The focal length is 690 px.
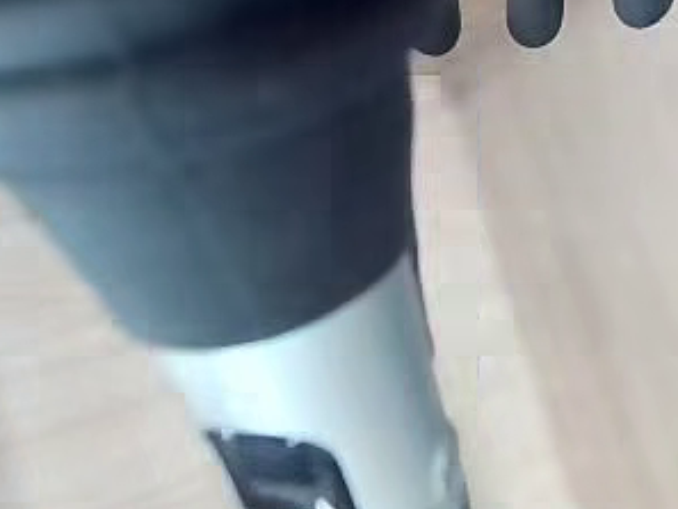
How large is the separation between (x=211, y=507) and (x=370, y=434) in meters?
0.577

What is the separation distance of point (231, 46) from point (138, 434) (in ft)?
1.975

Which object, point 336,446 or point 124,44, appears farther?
point 336,446

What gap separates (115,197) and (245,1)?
24mm

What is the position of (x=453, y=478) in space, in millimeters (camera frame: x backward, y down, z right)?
(-108, 34, 18)

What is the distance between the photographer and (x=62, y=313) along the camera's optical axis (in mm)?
606

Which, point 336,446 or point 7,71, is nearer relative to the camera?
point 7,71

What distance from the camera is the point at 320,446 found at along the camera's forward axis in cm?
9.3

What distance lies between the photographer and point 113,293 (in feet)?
0.292

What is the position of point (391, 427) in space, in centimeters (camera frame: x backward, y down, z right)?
(-9.7, 2.4, 0.7)

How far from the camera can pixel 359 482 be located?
9.8cm

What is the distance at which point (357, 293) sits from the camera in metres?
0.089

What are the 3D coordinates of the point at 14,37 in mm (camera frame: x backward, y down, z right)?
(-56, -17, -24)

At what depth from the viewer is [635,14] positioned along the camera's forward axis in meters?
0.162

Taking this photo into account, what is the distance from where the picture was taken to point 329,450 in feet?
0.308

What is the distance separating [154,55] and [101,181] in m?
0.014

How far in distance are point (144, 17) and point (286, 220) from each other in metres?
0.032

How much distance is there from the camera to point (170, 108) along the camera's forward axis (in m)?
0.059

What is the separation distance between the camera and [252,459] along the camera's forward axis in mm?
97
